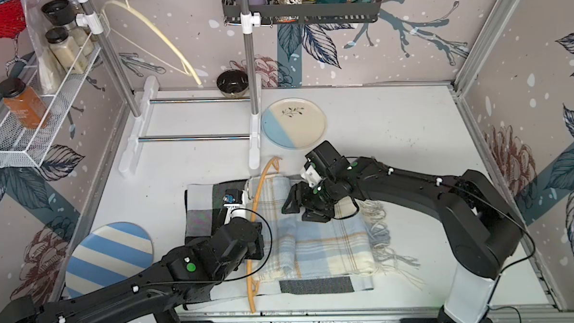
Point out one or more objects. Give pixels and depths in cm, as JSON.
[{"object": "orange spice bottle", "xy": [26, 104], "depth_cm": 68.0}, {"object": "clear plastic bag", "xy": [52, 80], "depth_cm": 72.4}]
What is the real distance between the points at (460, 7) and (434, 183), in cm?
75.5
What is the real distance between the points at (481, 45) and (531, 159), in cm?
38.8
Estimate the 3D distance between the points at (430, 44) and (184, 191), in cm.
93.2
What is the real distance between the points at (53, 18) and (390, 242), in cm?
96.0
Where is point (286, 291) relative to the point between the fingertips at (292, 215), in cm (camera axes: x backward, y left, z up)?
8.9, 1.7, -14.9
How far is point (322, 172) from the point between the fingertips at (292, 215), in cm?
18.6
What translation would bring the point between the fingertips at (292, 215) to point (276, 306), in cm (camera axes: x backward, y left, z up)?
8.8, 4.0, -18.2
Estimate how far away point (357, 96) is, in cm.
121.5
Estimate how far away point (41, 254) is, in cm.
82.3
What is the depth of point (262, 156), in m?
1.04
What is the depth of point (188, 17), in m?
1.08
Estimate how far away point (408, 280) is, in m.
0.82
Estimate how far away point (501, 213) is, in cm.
50.8
